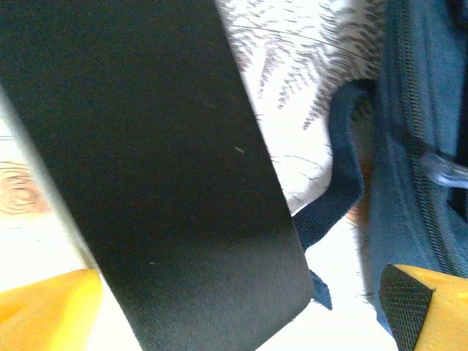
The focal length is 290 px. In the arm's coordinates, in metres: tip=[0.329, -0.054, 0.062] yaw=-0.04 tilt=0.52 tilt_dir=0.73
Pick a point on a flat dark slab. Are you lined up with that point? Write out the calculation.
Flat dark slab: at (168, 168)
Spot straight below the gripper: (223, 259)
Error right in the picture ≈ -0.019 m
Error up in the picture ≈ 0.036 m
Picture right, in the arm's axes = (cos(yaw), sin(yaw)) = (cos(-0.04), sin(-0.04)) = (0.999, -0.040)
Picture up, in the arm's axes = (-sin(yaw), cos(yaw)) = (0.040, 0.999)
Move = error right × picture right + error up × picture up = -0.019 × (0.999, -0.040) + 0.036 × (0.040, 0.999) = (-0.018, 0.037) m
New position = tip + move = (0.329, -0.054) + (-0.018, 0.037) = (0.311, -0.017) m
Distance to move = √((-0.018)² + 0.037²) = 0.041 m
Lined up (within 0.02 m)? 0.041 ≥ 0.02, so no
